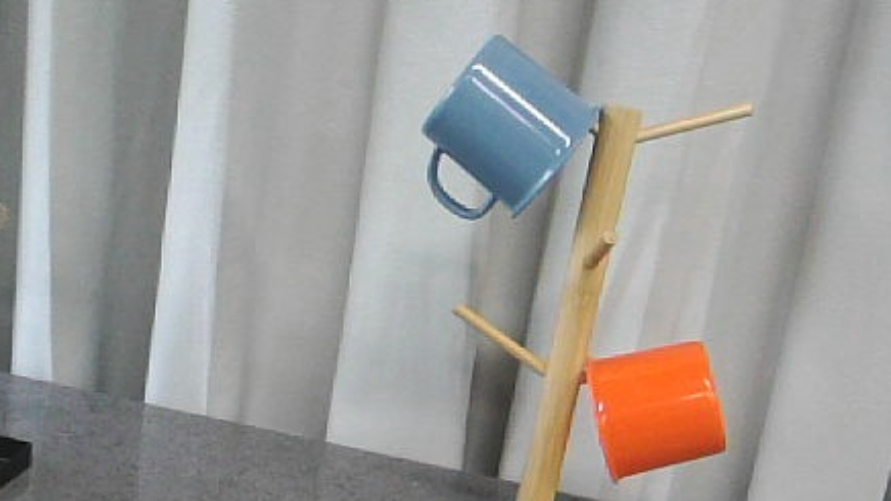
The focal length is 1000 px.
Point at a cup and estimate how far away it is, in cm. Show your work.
Location: (505, 121)
Edge pixels: (445, 97), (549, 179)
Size in pixels = √((549 − 445)² + (179 − 97)²) = 132 px
Physical size ≈ 6.6 cm
Depth = focal length × physical size / size in pixels = 1000 × 6.6 / 132 = 50.0 cm
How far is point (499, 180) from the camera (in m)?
0.508
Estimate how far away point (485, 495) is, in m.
0.708
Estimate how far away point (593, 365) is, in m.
0.568
